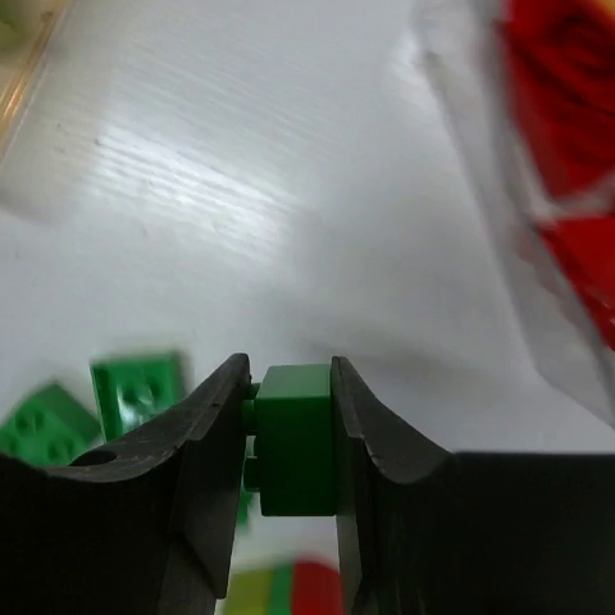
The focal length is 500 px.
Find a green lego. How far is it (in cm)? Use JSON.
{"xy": [136, 387], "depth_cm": 19.8}
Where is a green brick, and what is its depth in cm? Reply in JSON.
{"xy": [292, 461], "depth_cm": 11.8}
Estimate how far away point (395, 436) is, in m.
0.09
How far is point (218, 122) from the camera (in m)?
0.19
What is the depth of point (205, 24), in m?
0.19
